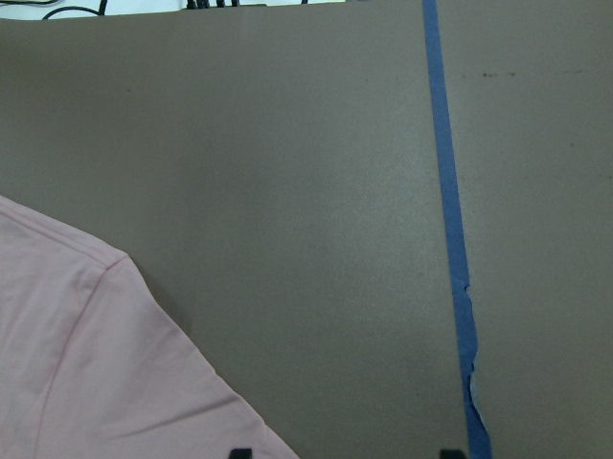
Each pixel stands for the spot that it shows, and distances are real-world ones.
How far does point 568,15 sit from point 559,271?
19.7cm

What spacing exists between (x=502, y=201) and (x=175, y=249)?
0.634 ft

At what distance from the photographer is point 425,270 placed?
0.244 metres

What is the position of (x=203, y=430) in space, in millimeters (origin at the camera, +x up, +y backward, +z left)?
(-100, -219, 51)

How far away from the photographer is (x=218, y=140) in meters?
0.293

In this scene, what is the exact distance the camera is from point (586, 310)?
22.8cm

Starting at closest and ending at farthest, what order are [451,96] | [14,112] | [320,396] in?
1. [320,396]
2. [451,96]
3. [14,112]

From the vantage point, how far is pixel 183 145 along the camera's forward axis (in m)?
0.293

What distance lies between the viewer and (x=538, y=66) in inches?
11.68

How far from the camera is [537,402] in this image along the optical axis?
0.212 meters

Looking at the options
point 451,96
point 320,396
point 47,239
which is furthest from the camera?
point 451,96

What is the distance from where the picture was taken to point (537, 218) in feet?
0.825

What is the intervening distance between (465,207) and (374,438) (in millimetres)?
136

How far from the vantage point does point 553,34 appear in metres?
0.307

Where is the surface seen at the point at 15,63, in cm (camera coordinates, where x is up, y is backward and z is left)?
(12.6, -33.7, 22.4)

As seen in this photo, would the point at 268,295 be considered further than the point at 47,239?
No

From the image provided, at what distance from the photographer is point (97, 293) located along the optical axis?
254 millimetres

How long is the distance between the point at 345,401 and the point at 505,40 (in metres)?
0.263

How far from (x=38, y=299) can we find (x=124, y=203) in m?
0.073

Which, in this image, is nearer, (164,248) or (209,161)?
(164,248)

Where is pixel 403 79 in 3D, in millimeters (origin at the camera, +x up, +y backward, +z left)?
(101, -301, -65)

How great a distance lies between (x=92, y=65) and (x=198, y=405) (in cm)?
26.0
